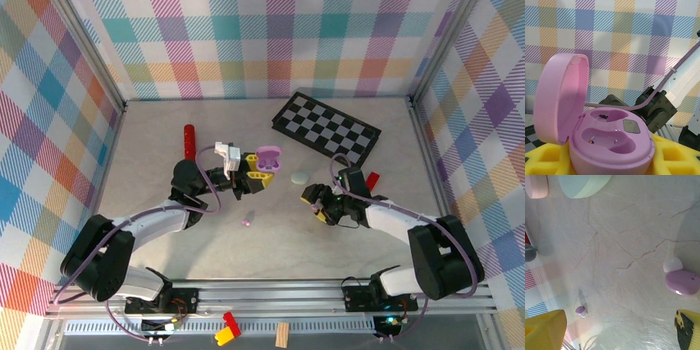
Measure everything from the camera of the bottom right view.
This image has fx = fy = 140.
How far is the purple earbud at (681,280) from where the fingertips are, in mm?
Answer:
45 millimeters
